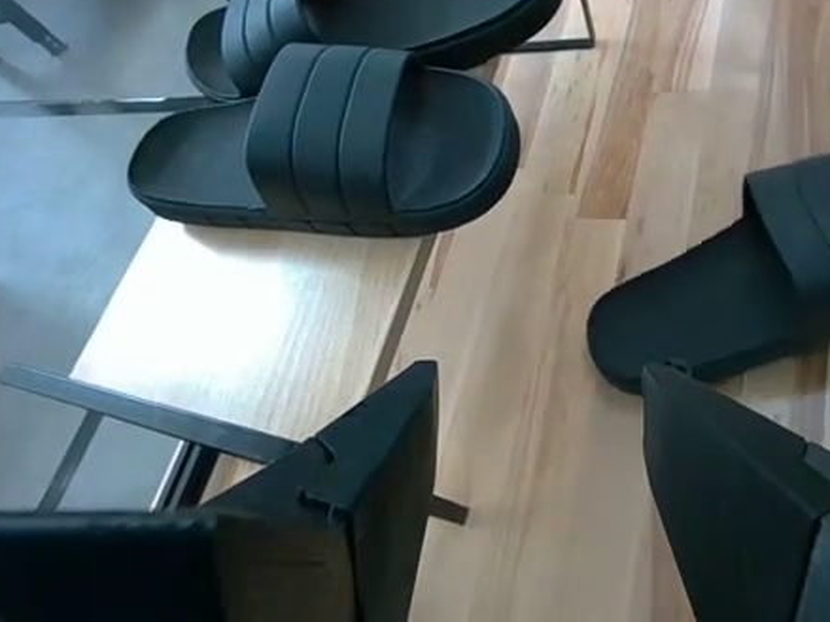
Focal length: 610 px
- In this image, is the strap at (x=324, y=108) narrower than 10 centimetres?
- yes
